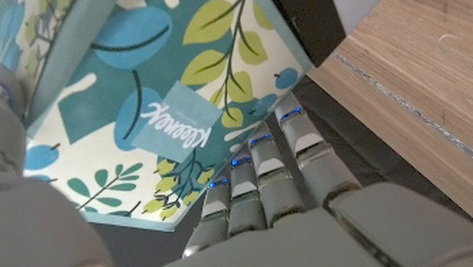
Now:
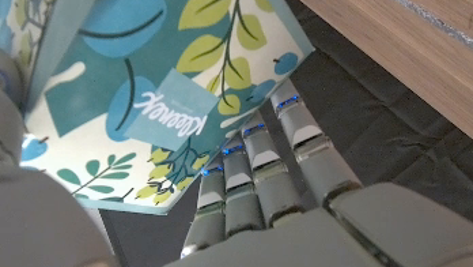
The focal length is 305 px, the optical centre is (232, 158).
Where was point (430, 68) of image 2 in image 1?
[417, 147]
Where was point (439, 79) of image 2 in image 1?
[428, 158]
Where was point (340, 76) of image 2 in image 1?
[335, 142]
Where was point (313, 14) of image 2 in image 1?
[309, 80]
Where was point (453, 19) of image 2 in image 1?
[428, 114]
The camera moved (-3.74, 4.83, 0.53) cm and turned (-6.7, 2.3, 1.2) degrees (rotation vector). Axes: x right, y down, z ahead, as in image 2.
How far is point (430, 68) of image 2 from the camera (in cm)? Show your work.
In image 1: (417, 147)
Lens distortion: small, but non-square pixels can throw off triangulation
Depth by eye ≈ 45.0 cm
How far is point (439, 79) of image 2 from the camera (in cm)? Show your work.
In image 1: (428, 158)
Lens distortion: small, but non-square pixels can throw off triangulation
Depth by eye ≈ 45.4 cm
